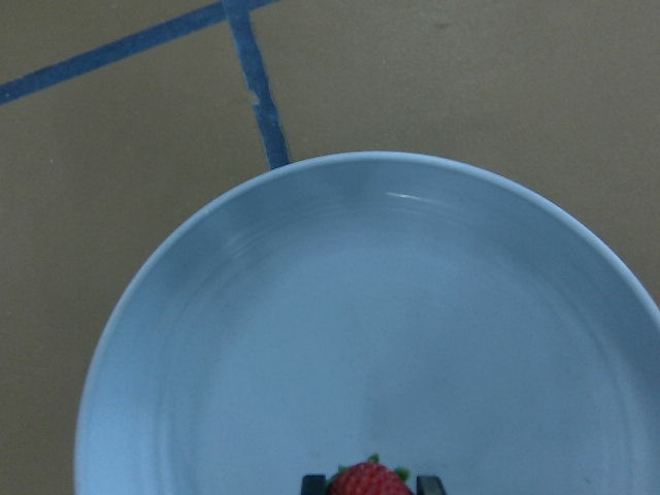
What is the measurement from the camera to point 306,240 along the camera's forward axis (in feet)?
0.592

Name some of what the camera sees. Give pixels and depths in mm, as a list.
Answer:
- strawberry [369,481]: 138 mm

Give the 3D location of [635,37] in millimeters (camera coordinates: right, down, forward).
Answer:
(117, -80, 182)

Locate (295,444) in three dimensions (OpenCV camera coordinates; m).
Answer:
(-0.013, 0.073, 0.176)

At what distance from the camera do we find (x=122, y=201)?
205mm

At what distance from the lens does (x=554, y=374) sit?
166 mm

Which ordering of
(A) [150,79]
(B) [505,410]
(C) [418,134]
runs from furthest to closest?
(A) [150,79], (C) [418,134], (B) [505,410]

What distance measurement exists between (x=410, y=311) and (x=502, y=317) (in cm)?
3.2

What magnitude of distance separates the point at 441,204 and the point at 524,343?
0.188ft

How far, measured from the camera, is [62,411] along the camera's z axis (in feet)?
0.645

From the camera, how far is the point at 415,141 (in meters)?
0.188

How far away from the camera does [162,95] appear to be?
0.208 meters

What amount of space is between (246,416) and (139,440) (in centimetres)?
4.0

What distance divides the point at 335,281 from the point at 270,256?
0.027m

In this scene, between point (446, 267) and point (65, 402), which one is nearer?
point (446, 267)

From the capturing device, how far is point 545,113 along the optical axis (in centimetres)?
18.3

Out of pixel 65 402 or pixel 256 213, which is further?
pixel 65 402

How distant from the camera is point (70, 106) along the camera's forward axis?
0.703ft
